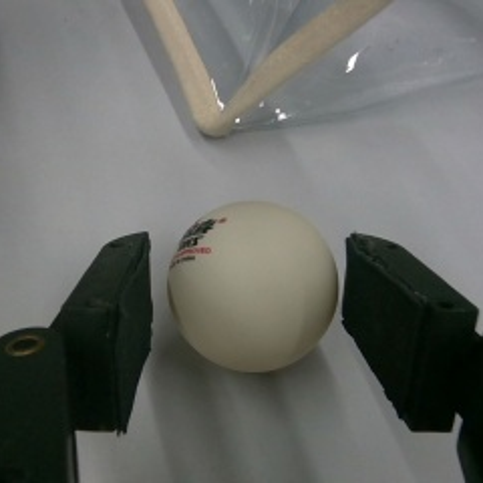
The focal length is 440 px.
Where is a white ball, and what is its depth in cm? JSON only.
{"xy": [252, 272], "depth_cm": 7.8}
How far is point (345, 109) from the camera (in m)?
0.156
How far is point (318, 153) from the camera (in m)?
0.146
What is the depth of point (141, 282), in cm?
8.2
